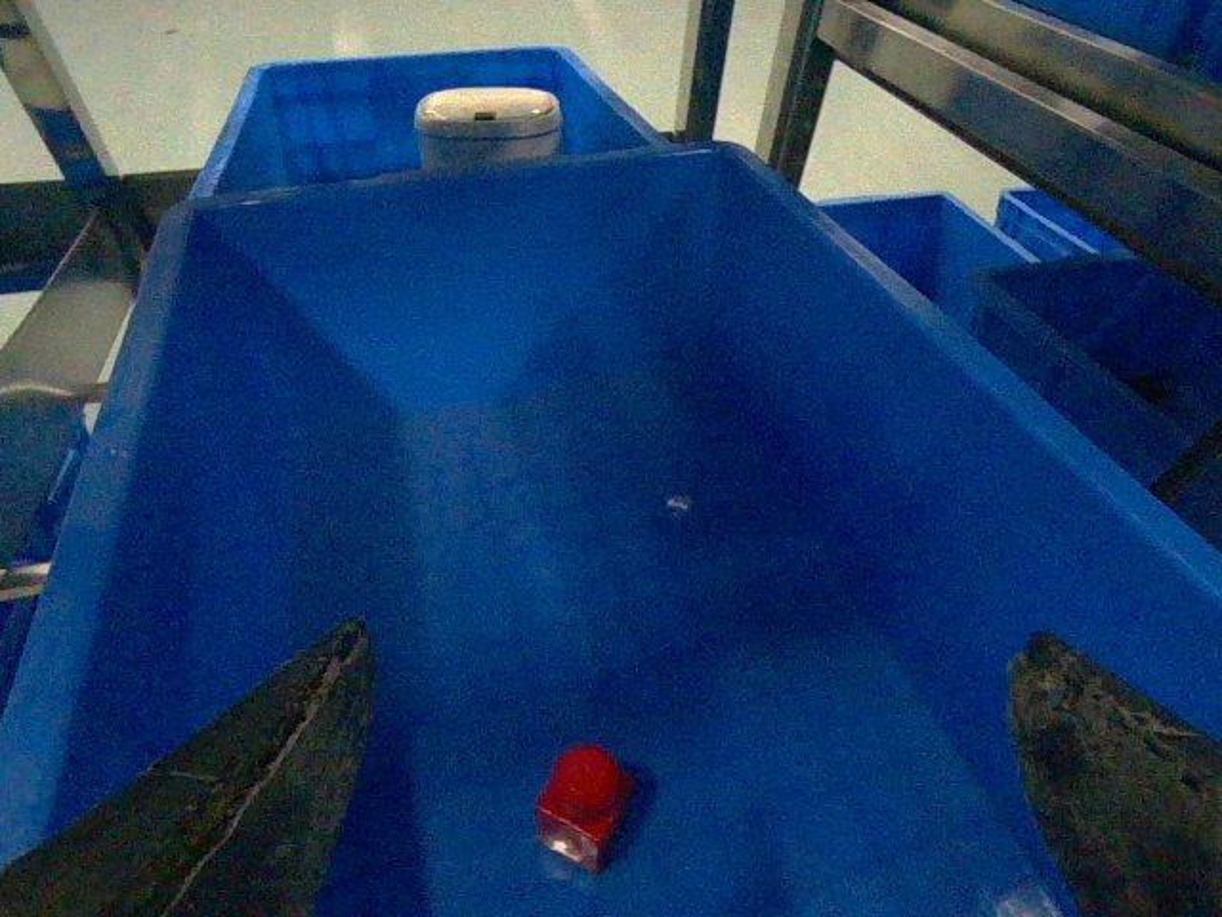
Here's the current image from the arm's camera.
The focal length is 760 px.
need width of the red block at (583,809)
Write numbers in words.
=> four centimetres
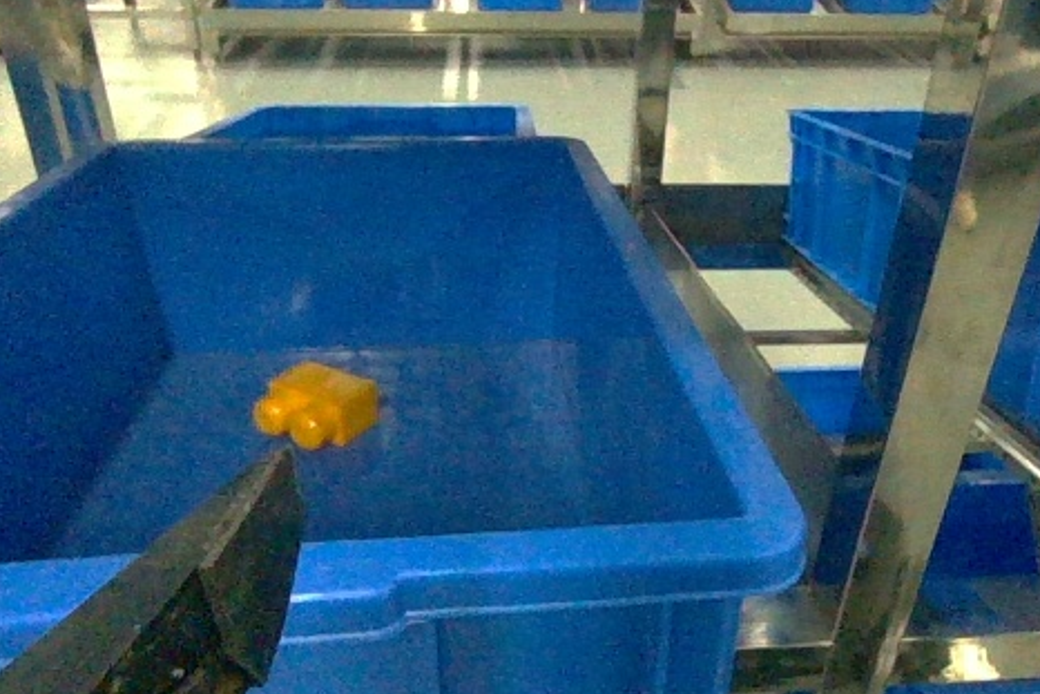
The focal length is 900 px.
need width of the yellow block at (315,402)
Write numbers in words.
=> seven centimetres
